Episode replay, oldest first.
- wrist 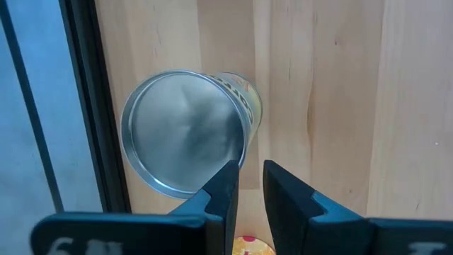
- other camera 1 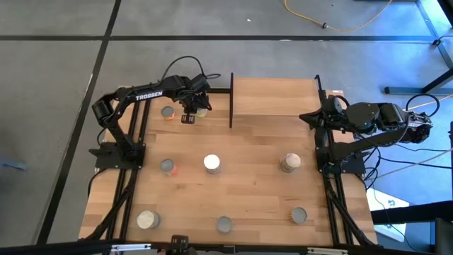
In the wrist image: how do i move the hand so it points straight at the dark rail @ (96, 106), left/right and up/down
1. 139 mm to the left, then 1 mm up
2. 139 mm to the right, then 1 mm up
1. 139 mm to the left, then 1 mm up
